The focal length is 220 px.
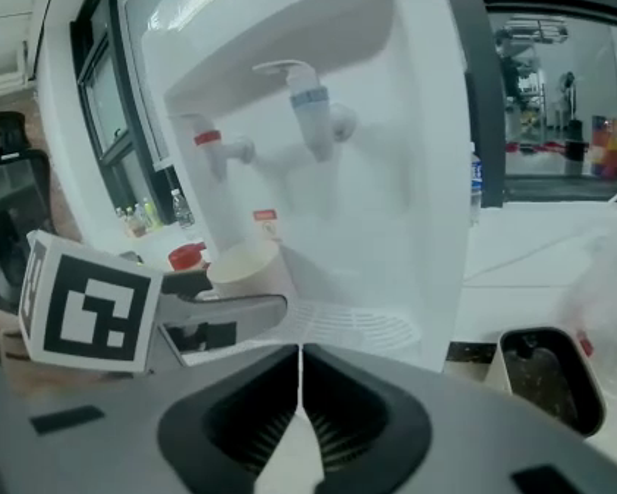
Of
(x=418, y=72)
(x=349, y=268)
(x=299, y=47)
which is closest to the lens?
(x=418, y=72)

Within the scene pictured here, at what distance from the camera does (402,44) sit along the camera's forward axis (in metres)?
0.10

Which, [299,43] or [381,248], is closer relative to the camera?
[299,43]

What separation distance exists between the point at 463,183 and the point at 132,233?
5.460ft

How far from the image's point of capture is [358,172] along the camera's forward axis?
0.551 ft

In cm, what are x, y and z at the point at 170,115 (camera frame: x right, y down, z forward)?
(-14.9, -14.3, 19.3)

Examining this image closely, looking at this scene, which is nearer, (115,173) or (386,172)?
(386,172)

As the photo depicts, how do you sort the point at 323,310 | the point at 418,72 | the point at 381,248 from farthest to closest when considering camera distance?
the point at 323,310 > the point at 381,248 > the point at 418,72

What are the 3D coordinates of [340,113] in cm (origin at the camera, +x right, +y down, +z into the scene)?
(2.4, -9.7, 14.7)

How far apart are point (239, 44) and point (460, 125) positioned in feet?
0.54

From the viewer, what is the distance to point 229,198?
0.798 ft

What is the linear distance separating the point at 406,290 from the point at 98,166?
7.902ft

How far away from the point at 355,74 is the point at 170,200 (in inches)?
58.38

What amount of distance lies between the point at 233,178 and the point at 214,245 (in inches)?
3.53

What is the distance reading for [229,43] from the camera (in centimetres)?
12.5

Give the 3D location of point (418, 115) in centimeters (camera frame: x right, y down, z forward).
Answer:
(7.0, -8.2, 12.0)

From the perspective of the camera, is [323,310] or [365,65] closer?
[365,65]

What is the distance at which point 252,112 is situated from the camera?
0.18m

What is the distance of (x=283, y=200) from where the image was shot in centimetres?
21.6

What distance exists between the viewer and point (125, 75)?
2.886ft

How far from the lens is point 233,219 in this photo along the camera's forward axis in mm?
257

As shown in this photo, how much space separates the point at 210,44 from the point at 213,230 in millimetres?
196

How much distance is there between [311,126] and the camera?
0.394 ft
